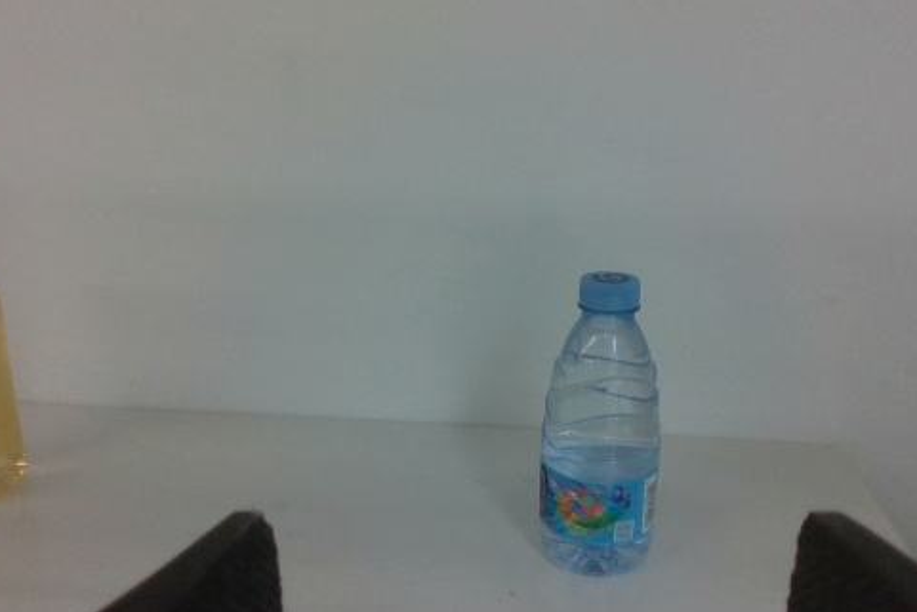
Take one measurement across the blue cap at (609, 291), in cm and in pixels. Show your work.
Physical size ≈ 3.0 cm
Opposite edges: (580, 291), (639, 291)
Size in pixels = 639 - 580 = 59 px
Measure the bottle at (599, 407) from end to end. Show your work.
Physical size ≈ 16.8 cm
Opposite edges: (599, 273), (599, 574)
Size in pixels = 574 - 273 = 301 px
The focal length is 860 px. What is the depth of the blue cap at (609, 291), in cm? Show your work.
Distance = focal length × physical size / size in pixels = 860 × 3.0 / 59 = 43.7 cm
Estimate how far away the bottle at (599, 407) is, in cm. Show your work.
Distance = focal length × physical size / size in pixels = 860 × 16.8 / 301 = 48.0 cm
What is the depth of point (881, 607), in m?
0.09
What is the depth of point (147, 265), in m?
0.66
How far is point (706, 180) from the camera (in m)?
0.61
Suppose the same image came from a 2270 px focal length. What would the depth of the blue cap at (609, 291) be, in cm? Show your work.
Distance = focal length × physical size / size in pixels = 2270 × 3.0 / 59 = 115.4 cm
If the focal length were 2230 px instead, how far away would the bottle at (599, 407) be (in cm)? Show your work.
Distance = focal length × physical size / size in pixels = 2230 × 16.8 / 301 = 124.5 cm
